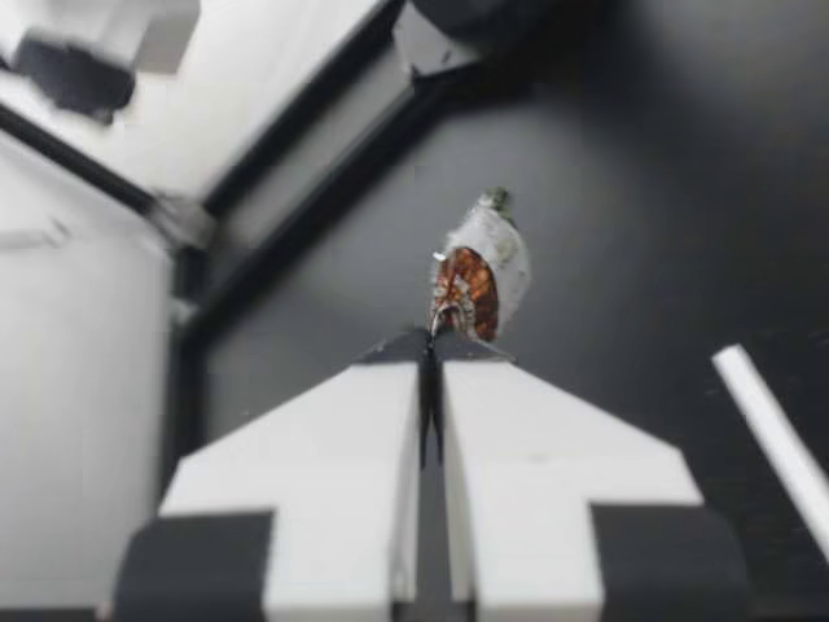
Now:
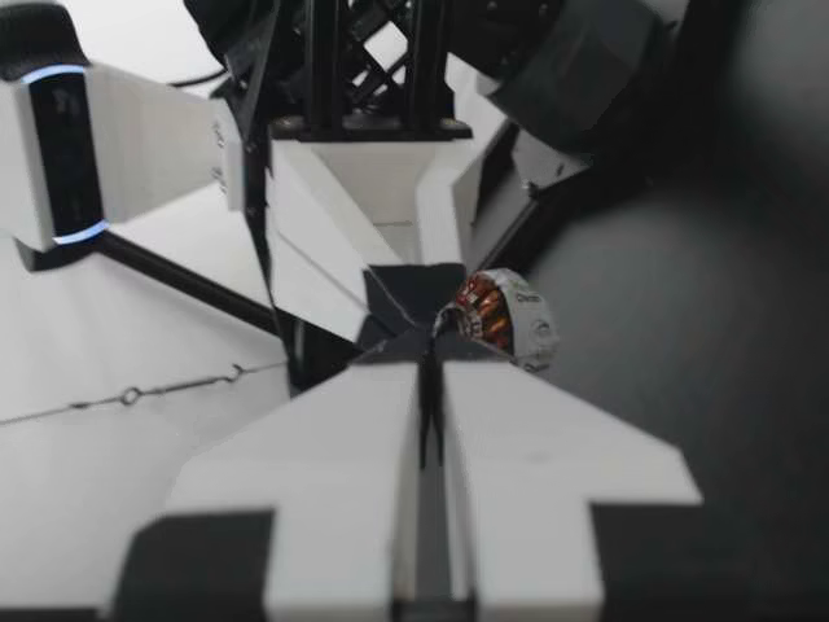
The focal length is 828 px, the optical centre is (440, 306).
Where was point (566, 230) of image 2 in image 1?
[444, 123]
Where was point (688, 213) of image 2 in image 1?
[578, 124]
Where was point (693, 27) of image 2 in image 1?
out of view
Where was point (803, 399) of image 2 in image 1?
[678, 334]
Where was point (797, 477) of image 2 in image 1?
[663, 412]
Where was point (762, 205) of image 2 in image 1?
[656, 127]
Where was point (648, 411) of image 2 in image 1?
[516, 327]
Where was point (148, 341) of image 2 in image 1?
out of view
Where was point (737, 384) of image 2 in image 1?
[612, 310]
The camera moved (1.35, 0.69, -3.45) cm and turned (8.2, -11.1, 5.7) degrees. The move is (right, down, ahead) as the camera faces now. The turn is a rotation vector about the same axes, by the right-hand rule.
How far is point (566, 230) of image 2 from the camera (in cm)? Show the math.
Match in image 1: (444, 123)
Lens distortion: small
Without the rotation = (444, 123) rotated by (-8.2, 11.1, -5.7) degrees = (592, 235)
Disparity in x = 592 - 566 = 26 px
Pixels from centre = 592 - 440 = 152 px
Depth = (focal length * move right - pixels from centre * move ahead) / disparity = (828 * 1.35 - 152 * (-3.45)) / 26 = (1117.8 - (-524.4)) / 26 = 1642.2 / 26 = 63.2 cm
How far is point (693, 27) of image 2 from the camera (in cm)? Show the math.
Match in image 1: out of view, so can't triangulate
Depth: about 56.5 cm
